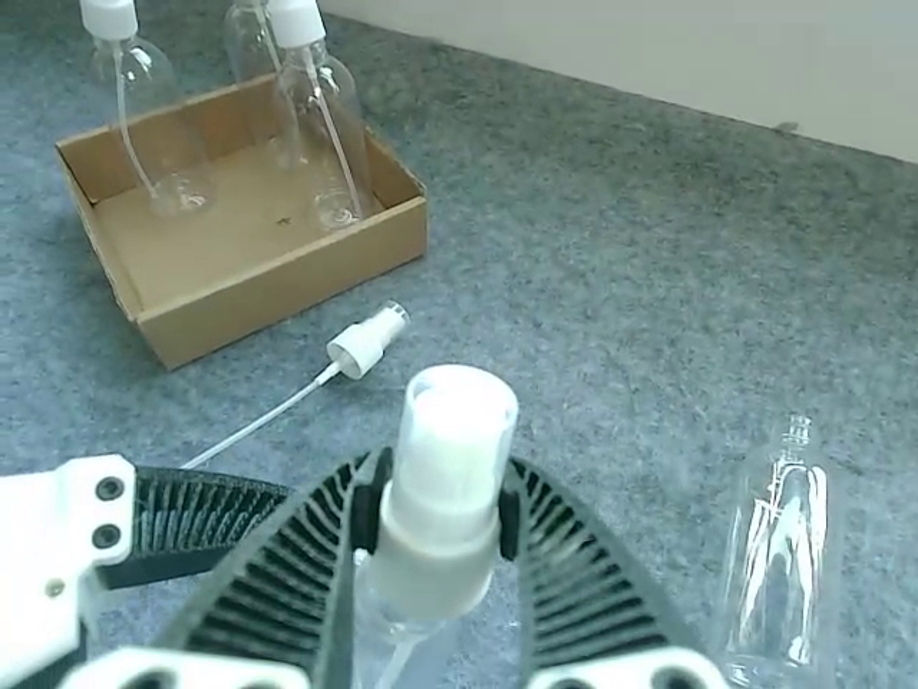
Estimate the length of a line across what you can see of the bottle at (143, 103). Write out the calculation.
Actual size ≈ 4.0 cm
Edges: (109, 118), (178, 89)
Apparent size = √((178 - 109)² + (118 - 89)²) = 75 px
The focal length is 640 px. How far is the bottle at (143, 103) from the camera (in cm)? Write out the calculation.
Depth = focal length × actual size / apparent size = 640 × 4.0 / 75 = 34.1 cm
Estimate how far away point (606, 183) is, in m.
0.407
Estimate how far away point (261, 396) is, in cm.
31.3
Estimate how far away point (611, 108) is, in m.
0.451
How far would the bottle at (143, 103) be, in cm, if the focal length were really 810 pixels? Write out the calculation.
Depth = focal length × actual size / apparent size = 810 × 4.0 / 75 = 43.2 cm
